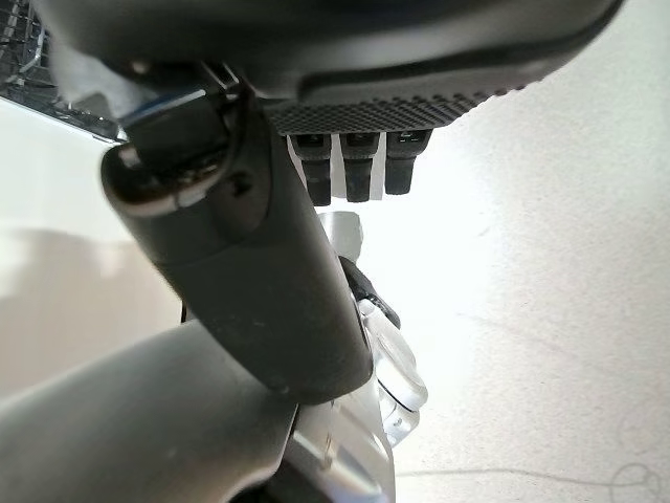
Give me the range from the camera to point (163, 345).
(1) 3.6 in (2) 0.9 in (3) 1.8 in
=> 1
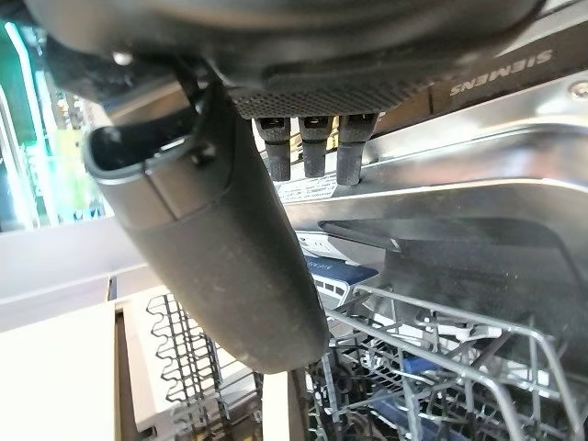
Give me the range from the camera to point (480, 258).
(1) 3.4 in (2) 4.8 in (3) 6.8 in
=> 3
